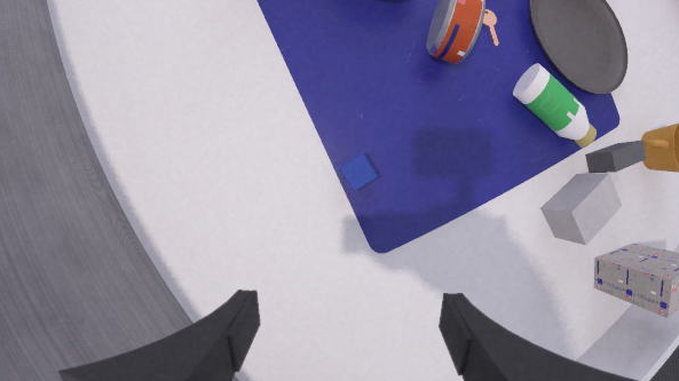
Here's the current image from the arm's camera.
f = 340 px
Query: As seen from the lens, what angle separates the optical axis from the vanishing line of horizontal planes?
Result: 88°.
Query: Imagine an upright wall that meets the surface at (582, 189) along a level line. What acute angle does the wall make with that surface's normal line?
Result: 90°.
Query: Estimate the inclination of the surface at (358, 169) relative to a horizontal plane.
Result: 0°.
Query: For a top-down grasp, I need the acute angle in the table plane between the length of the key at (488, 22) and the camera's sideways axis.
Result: 70°.
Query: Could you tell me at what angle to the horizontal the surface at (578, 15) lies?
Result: 0°.
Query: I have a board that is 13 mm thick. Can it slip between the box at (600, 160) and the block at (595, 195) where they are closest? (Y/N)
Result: Y.
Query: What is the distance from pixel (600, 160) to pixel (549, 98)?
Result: 116 mm.
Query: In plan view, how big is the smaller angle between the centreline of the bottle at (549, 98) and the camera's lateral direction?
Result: 34°.
